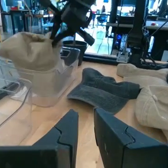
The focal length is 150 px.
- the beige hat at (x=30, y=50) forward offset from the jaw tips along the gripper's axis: 0.290 metres
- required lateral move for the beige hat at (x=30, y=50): Left
